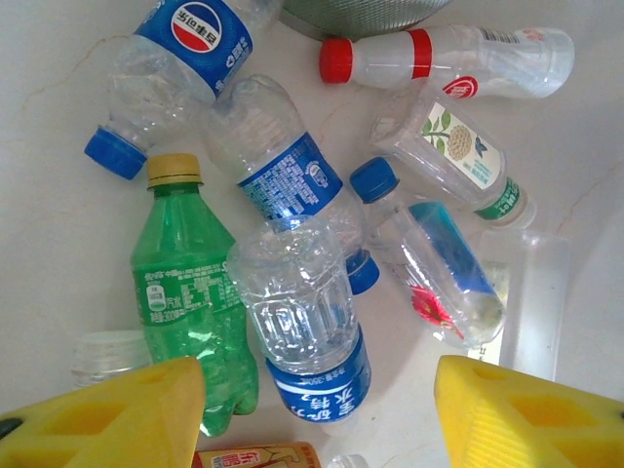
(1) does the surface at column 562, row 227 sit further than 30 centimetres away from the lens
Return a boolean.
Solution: true
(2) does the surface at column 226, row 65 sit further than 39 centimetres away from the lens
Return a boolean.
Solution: false
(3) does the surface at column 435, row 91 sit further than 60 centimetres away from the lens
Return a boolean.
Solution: false
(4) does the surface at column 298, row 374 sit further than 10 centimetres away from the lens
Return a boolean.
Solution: true
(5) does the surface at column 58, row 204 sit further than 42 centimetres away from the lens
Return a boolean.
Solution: false
